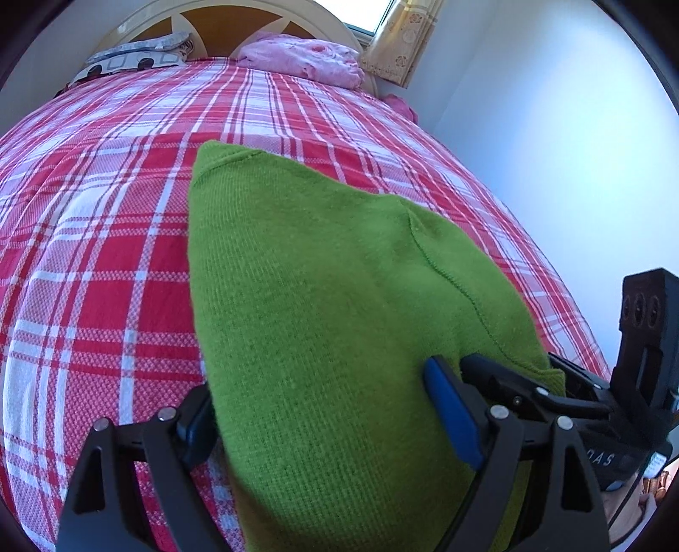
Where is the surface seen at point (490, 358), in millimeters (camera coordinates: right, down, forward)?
(84, 35, 117)

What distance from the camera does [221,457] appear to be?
0.269 feet

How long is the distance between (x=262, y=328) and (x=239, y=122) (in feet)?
1.09

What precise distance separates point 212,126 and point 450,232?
30.1cm

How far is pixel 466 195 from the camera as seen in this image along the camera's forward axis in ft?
1.27

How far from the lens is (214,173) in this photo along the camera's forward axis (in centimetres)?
12.9

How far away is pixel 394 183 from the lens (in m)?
0.30

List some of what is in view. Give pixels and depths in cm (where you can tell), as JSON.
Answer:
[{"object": "green sweater", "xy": [331, 323], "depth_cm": 9.1}, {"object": "red plaid bedspread", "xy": [106, 263]}]

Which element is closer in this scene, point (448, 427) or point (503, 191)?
point (448, 427)

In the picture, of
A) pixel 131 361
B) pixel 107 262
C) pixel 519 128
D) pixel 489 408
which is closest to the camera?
pixel 489 408

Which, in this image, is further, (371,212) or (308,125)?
(308,125)

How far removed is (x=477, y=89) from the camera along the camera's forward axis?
4.094 ft

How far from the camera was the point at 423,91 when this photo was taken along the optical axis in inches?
53.89

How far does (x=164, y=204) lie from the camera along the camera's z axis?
0.15 meters

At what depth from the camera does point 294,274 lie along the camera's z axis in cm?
9.6

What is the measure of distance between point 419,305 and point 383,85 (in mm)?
1770

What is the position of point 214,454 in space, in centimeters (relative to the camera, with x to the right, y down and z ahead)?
(-4.6, 6.4, 8.2)

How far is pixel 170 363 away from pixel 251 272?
0.191 feet
